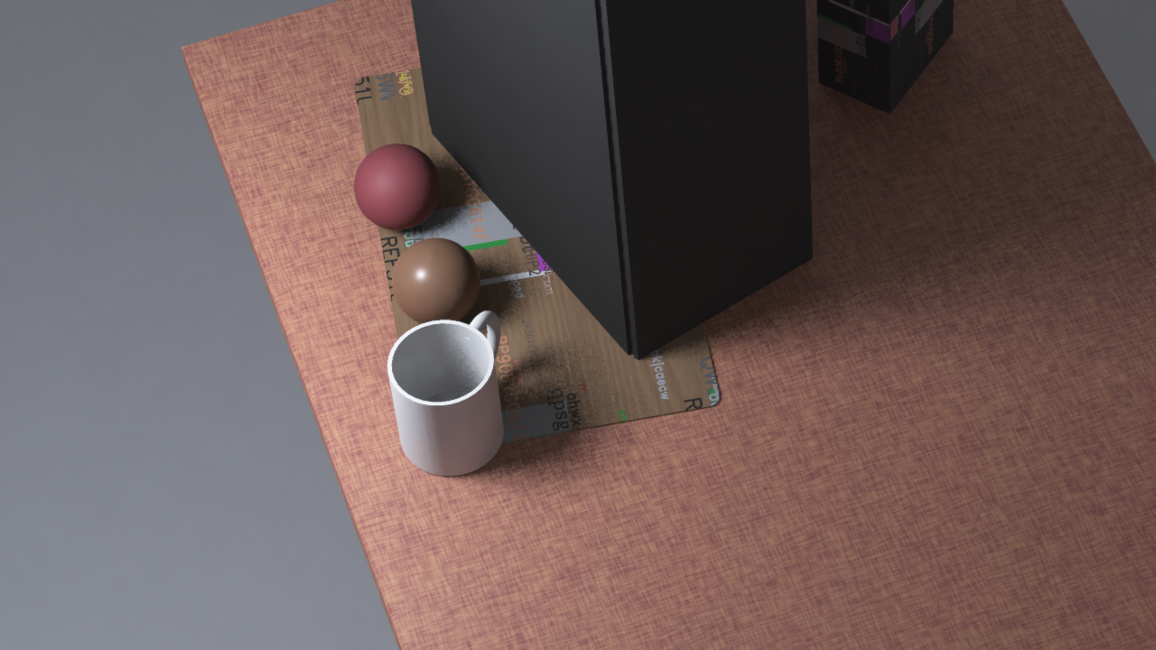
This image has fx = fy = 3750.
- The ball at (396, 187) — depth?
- 2.85 m.
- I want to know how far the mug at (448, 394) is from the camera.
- 2.79 m.
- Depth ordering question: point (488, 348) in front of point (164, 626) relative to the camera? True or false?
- True.
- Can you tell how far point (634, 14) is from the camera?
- 2.52 m.
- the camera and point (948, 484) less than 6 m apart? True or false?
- True.
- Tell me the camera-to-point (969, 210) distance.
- 2.87 m.
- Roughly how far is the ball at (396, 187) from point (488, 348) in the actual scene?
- 0.20 m.
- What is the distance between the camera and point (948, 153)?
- 2.91 m.
